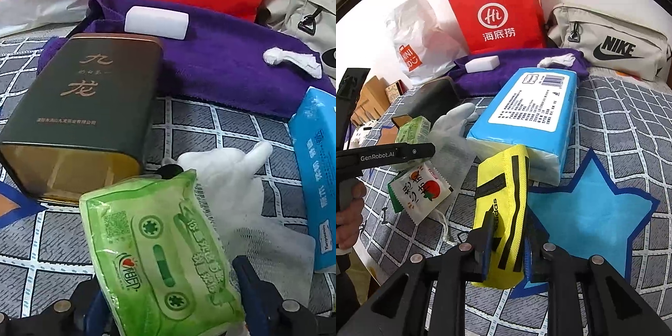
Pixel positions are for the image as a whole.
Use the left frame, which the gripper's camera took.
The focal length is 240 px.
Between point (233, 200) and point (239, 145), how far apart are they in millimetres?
74

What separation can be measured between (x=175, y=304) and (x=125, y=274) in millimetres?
22

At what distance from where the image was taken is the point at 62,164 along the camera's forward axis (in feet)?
0.349

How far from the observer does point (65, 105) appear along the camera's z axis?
0.108m

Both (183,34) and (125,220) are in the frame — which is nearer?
(125,220)

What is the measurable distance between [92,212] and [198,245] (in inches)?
1.76

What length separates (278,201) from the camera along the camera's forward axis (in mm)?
170

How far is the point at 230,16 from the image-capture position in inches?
12.24

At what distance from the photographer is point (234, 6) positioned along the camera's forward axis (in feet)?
0.995

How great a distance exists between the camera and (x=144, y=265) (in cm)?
8.3

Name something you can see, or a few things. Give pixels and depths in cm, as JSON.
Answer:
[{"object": "soft green plastic tissue pack", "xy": [159, 262], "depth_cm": 8.4}]

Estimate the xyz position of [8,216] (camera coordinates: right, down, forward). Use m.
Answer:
(-0.108, 0.029, 0.130)

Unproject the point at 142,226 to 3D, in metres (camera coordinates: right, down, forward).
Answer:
(-0.010, 0.023, 0.090)

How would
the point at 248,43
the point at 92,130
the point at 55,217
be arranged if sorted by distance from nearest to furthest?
the point at 92,130, the point at 55,217, the point at 248,43

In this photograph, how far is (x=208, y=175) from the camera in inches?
5.38

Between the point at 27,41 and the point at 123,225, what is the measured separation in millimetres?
318

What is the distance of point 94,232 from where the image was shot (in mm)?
88

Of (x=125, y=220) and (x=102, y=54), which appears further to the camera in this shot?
(x=102, y=54)
